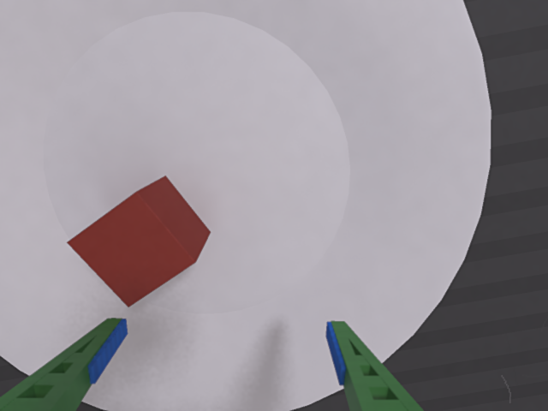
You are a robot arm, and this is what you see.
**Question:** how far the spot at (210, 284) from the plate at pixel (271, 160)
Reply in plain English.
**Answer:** About 2.5 in apart.

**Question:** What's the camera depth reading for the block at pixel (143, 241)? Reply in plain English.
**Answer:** 4.1 in.

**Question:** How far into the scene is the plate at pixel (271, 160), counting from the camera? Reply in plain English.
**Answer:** I'd say 5.1 in.

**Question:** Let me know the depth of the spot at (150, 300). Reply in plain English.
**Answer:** It's about 5.7 in away.

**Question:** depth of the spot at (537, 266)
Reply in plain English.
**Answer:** Estimated at 5.9 in.

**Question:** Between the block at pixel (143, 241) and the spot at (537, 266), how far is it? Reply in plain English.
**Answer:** About 7.1 in, straight-line.

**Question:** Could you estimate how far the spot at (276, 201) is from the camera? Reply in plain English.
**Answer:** 5.3 in, roughly.

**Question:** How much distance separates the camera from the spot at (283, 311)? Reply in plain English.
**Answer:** It's roughly 5.8 in from the lens.

